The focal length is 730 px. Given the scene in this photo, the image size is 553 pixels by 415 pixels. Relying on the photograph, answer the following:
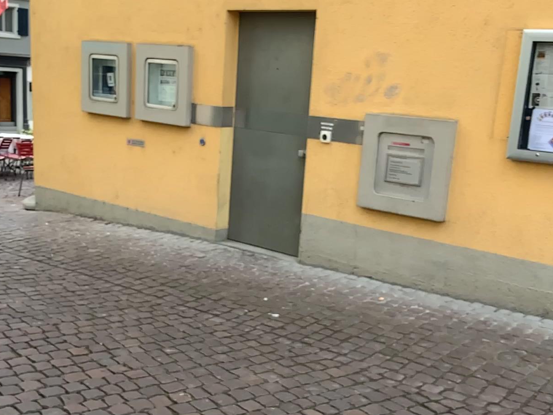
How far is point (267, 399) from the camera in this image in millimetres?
3175

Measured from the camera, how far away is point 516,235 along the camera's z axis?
4.94 metres

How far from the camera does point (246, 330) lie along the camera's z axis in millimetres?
4087

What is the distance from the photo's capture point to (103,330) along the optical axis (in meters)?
3.91

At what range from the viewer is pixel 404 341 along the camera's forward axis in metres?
4.08

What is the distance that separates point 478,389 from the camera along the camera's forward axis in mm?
3470

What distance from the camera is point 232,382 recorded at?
333 centimetres

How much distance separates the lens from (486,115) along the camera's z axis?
5.06 metres

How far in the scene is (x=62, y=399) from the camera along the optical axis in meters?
3.01

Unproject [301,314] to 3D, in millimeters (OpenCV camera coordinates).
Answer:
(155, 660, 4485)
